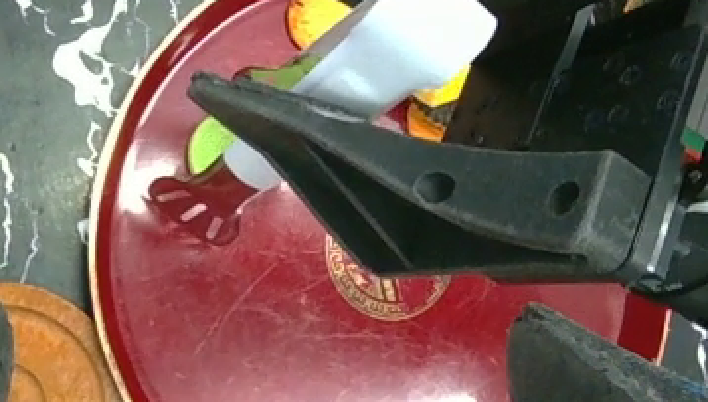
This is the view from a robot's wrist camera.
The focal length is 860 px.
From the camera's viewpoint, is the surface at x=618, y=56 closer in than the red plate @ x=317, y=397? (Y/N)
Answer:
Y
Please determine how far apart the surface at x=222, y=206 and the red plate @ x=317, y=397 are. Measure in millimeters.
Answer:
106 millimeters
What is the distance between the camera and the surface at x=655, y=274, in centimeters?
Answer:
18.2 centimeters
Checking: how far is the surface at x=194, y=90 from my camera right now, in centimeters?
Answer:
23.2 centimeters
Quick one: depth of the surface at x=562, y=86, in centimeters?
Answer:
22.6 centimeters
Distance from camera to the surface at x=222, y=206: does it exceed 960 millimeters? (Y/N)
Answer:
N
